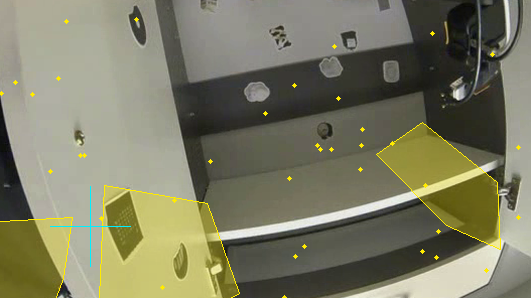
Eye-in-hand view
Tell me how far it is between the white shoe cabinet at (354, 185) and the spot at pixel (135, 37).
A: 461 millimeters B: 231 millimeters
A
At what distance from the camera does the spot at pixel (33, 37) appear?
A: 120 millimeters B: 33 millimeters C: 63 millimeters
A
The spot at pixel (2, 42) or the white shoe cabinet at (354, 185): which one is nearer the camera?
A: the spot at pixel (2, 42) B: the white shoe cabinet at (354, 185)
A
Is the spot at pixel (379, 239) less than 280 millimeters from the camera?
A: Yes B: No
B
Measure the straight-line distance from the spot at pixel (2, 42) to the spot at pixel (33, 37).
17 millimeters.
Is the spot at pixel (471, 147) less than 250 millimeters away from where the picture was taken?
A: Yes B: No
B
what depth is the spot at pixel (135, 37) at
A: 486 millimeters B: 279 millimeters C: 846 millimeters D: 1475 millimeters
B
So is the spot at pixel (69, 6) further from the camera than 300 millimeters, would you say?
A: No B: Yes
A
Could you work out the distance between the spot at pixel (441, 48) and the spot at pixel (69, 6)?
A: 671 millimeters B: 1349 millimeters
A
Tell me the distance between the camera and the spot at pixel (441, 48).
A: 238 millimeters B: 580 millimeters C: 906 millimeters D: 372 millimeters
B
